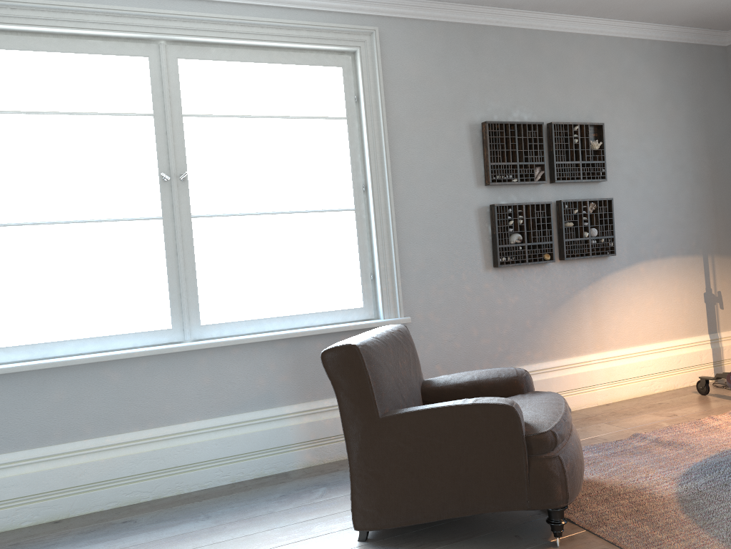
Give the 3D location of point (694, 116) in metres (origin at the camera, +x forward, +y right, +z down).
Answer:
(4.99, 2.59, -1.21)

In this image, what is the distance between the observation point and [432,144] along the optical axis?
4.04 metres

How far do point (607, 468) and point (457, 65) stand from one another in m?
2.60

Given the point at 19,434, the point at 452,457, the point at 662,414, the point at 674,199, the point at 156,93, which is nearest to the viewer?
the point at 452,457

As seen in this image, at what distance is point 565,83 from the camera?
4.49 metres

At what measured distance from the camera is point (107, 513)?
123 inches

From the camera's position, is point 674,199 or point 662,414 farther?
point 674,199

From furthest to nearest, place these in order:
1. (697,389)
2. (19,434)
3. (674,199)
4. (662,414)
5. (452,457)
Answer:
1. (674,199)
2. (697,389)
3. (662,414)
4. (19,434)
5. (452,457)

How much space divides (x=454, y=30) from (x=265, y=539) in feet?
10.6

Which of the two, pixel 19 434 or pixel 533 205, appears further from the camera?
pixel 533 205

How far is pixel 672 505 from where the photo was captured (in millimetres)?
2580

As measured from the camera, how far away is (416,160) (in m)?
3.99

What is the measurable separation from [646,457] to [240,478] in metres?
2.11

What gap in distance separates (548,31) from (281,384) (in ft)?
9.97

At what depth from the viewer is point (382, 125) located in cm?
387

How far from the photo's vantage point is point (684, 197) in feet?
16.1

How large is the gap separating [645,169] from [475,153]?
1.51 meters

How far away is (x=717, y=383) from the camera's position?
15.6 ft

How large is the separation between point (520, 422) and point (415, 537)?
26.1 inches

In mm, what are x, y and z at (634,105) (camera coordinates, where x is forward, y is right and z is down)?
(4747, 2021, -1235)

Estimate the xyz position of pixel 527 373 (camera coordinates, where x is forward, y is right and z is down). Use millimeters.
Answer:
(2971, 759, 483)

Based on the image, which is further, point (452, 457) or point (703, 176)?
point (703, 176)

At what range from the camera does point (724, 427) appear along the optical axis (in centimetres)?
355
